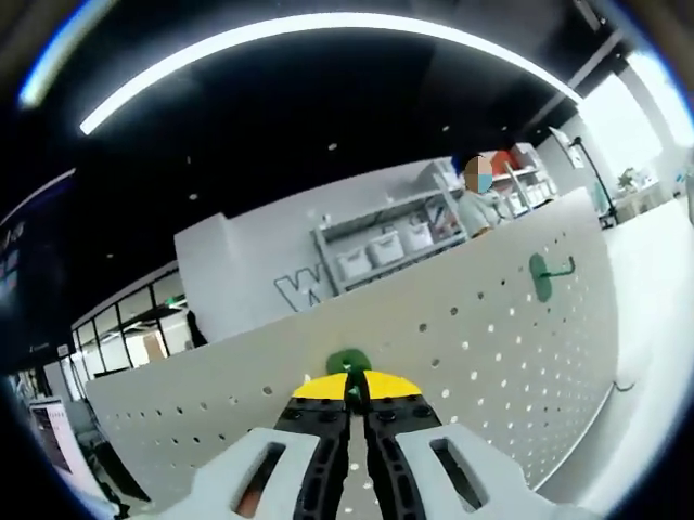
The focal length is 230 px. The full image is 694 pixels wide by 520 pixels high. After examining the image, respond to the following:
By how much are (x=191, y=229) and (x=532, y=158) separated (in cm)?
565.3

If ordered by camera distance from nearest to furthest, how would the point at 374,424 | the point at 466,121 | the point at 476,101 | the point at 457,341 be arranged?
the point at 374,424, the point at 457,341, the point at 476,101, the point at 466,121

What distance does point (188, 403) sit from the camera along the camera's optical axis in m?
0.11

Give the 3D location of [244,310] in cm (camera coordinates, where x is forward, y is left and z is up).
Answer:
(229.6, 116.1, -49.0)

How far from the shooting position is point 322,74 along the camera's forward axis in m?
1.44

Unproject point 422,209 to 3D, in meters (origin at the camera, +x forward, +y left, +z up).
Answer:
(2.917, -0.951, 0.745)

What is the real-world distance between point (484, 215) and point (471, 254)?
1.40 meters

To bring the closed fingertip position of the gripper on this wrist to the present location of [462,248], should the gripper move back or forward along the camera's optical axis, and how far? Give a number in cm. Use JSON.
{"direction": "forward", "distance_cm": 2.3}

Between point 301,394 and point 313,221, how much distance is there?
2569 millimetres

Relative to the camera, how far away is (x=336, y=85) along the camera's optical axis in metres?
1.59

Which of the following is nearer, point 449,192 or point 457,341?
point 457,341

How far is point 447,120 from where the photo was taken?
243.9 centimetres

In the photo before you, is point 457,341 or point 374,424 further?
point 457,341

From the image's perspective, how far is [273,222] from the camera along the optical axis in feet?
8.89

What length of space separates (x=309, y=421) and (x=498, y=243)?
0.560ft

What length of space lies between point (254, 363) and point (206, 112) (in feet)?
6.92

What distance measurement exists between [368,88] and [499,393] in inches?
94.74

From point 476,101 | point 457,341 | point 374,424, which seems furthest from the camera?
point 476,101

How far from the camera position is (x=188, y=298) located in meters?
2.19

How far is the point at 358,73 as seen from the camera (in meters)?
1.52

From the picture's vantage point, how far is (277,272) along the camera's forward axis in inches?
102.74

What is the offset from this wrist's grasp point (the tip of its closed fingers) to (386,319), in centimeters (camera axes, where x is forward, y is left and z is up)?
(0.9, -2.4, 1.9)

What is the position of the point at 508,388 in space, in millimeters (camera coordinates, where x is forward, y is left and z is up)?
(134, -126, -99)

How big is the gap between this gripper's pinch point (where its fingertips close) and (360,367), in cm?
1.1

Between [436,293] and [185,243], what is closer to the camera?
[436,293]

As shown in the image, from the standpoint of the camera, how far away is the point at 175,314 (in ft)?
8.99

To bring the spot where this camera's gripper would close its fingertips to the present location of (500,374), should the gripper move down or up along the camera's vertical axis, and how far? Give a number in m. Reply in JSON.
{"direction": "down", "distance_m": 0.033}
